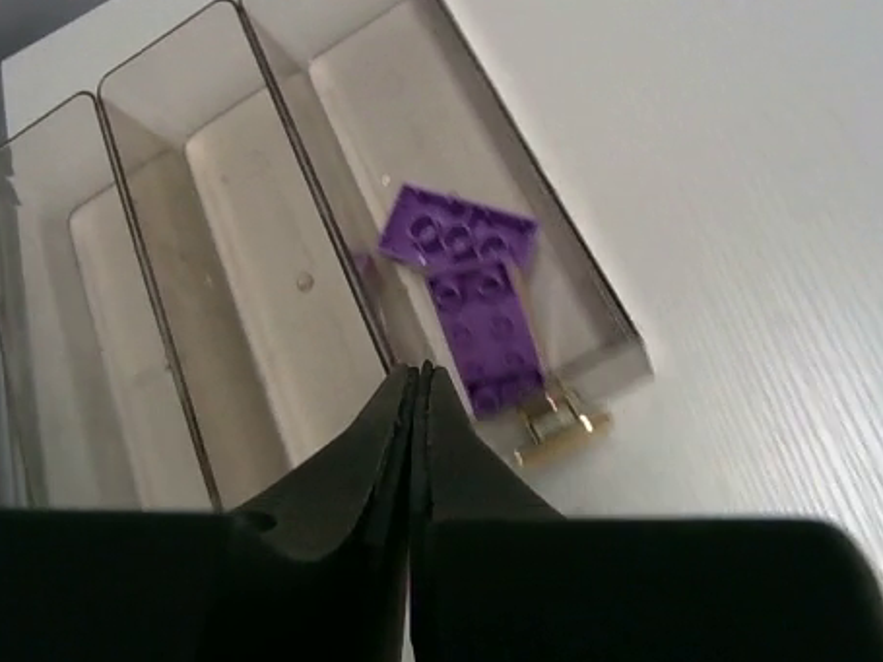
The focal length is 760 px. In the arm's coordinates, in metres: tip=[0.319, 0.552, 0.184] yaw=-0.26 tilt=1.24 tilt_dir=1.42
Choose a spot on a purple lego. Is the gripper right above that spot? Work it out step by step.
Purple lego: pixel (462, 290)
Going straight down, the gripper lands at: (540, 460)
Gap right in the picture ≈ -0.026 m
Gap up in the picture ≈ 0.062 m
Picture right, in the arm's axes = (cos(yaw), sin(yaw)) = (cos(-0.26), sin(-0.26)) = (0.966, -0.257)
Picture up, in the arm's axes = (-sin(yaw), cos(yaw)) = (0.257, 0.966)
Move = gap right × picture right + gap up × picture up = -0.026 × (0.966, -0.257) + 0.062 × (0.257, 0.966) = (-0.009, 0.067) m
New position = tip + move = (0.319, 0.552) + (-0.009, 0.067) = (0.310, 0.619) m
Length of the move = √((-0.009)² + 0.067²) = 0.068 m
Lined up (within 0.02 m)? 0.068 ≥ 0.02, so no
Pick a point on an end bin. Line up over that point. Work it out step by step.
End bin: pixel (392, 96)
Going straight down, the gripper lands at: (540, 460)
Gap right in the picture ≈ -0.073 m
Gap up in the picture ≈ 0.180 m
Picture right, in the arm's axes = (cos(yaw), sin(yaw)) = (cos(-0.26), sin(-0.26)) = (0.966, -0.257)
Picture up, in the arm's axes = (-sin(yaw), cos(yaw)) = (0.257, 0.966)
Move = gap right × picture right + gap up × picture up = -0.073 × (0.966, -0.257) + 0.180 × (0.257, 0.966) = (-0.024, 0.193) m
New position = tip + move = (0.319, 0.552) + (-0.024, 0.193) = (0.295, 0.745) m
Length of the move = √((-0.024)² + 0.193²) = 0.194 m
Lined up before moving (within 0.02 m)? 0.194 ≥ 0.02, so no
